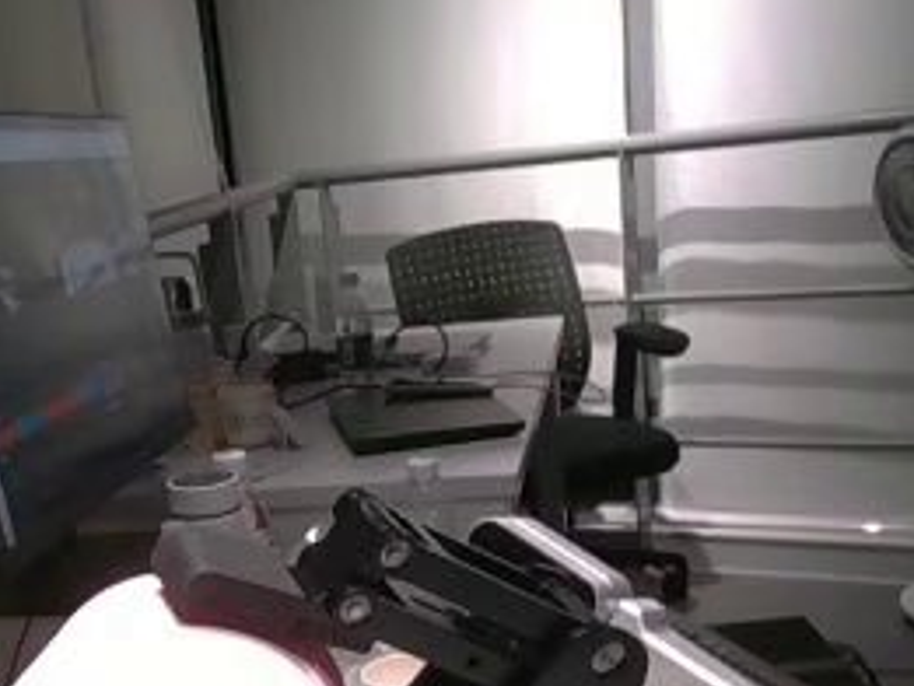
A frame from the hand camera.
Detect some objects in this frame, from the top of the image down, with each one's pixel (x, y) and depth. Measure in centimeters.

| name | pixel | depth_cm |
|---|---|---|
| black office chair | [478, 271] | 302.7 |
| black laptop | [362, 418] | 187.6 |
| white desk | [299, 484] | 160.7 |

